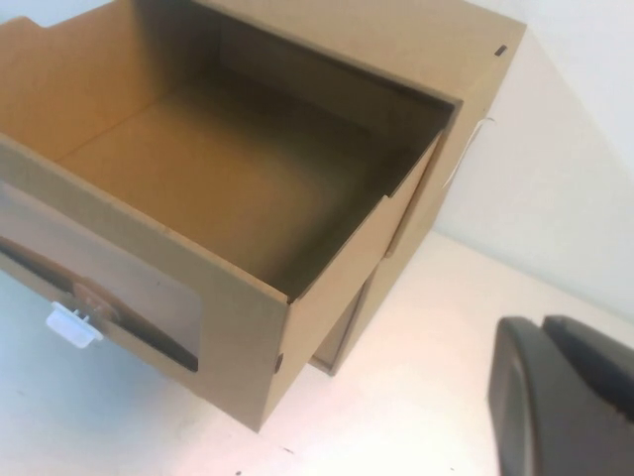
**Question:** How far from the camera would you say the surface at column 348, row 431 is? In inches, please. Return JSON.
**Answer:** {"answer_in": 20.4}

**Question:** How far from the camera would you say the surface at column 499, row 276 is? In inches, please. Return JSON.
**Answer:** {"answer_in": 30.6}

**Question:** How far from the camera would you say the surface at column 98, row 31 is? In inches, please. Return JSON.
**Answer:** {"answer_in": 18.3}

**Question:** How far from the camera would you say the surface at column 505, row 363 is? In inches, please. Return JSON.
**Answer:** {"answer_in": 4.3}

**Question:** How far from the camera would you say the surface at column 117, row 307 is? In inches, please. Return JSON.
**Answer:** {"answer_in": 14.9}

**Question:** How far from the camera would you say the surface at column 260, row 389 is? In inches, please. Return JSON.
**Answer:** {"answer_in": 13.3}

